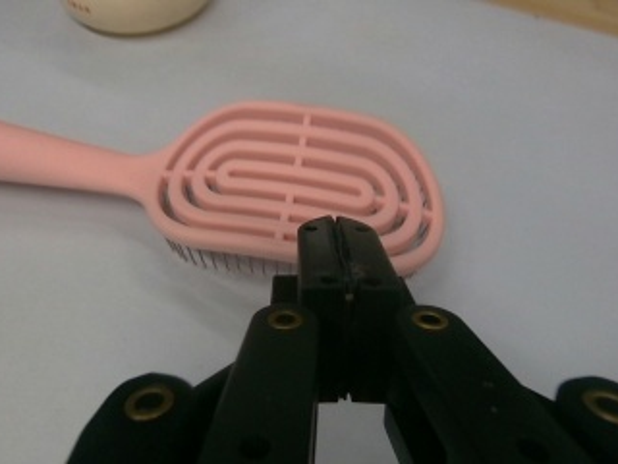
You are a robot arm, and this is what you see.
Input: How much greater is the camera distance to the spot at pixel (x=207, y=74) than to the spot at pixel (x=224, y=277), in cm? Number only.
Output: 7.1
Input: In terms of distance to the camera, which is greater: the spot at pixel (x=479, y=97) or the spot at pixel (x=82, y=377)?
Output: spot at pixel (x=479, y=97)
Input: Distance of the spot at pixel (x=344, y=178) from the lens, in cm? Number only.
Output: 16.4
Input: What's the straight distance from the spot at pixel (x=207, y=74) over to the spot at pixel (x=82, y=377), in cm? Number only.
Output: 17.5
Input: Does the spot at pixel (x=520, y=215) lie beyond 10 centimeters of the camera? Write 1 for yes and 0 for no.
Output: 1
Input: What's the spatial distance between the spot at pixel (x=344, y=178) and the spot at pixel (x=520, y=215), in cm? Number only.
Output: 9.1
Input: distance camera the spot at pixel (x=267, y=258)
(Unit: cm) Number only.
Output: 14.5
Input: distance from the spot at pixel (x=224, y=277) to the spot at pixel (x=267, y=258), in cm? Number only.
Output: 3.6
